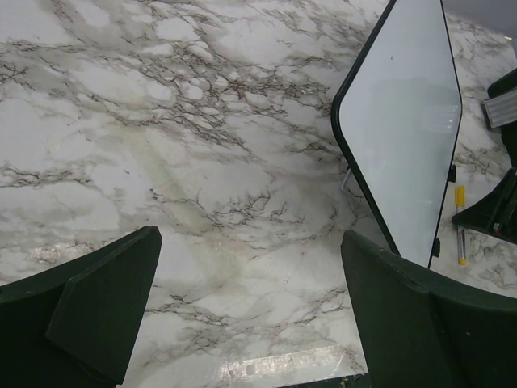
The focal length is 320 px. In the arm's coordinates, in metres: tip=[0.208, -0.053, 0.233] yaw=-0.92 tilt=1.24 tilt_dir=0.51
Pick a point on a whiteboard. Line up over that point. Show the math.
Whiteboard: pixel (397, 104)
Where the gripper would land: (179, 277)
Error right in the image ≈ 0.204 m
Error up in the image ≈ 0.182 m
Image right, in the arm's axes = (cos(yaw), sin(yaw)) = (cos(-0.92), sin(-0.92)) = (0.606, -0.796)
Image up, in the arm's axes = (-sin(yaw), cos(yaw)) = (0.796, 0.606)
Move = error right × image right + error up × image up = 0.204 × (0.606, -0.796) + 0.182 × (0.796, 0.606) = (0.268, -0.052) m
Goal = tip + move = (0.208, -0.053) + (0.268, -0.052) = (0.476, -0.105) m
Length of the move = √(0.268² + (-0.052)²) = 0.273 m
Lined up before moving (within 0.02 m)? 0.273 ≥ 0.02, so no
